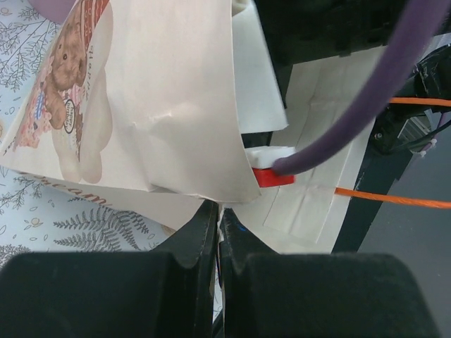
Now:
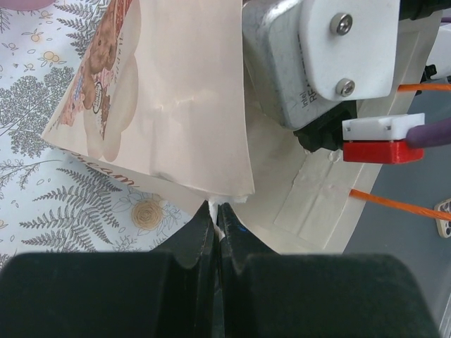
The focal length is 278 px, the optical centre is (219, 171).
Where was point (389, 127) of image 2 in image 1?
moved
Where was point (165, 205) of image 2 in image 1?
hidden
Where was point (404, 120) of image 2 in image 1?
moved
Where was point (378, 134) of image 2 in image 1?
moved
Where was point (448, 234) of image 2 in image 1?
out of view
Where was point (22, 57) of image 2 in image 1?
hidden
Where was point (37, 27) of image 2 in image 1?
hidden
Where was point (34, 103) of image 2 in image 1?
hidden
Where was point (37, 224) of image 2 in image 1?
[70, 224]
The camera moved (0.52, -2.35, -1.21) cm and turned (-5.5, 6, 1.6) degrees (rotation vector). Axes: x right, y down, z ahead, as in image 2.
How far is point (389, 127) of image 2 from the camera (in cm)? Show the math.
In image 1: it moved, so can't triangulate
Depth by eye ≈ 8.5 cm
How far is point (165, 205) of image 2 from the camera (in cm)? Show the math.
In image 1: hidden, so can't triangulate
Depth by eye ≈ 37.1 cm
